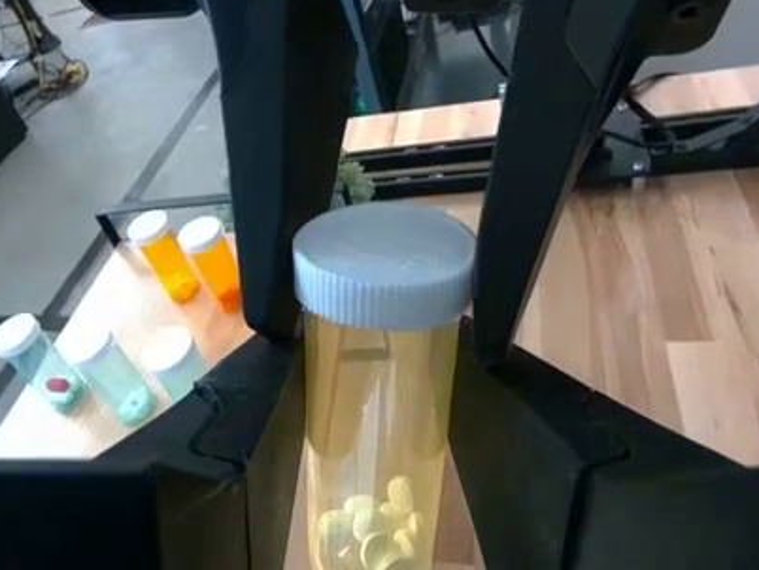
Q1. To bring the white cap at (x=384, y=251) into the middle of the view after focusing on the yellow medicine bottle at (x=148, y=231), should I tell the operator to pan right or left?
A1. right

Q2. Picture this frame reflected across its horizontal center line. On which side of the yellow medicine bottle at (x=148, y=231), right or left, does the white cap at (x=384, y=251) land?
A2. right

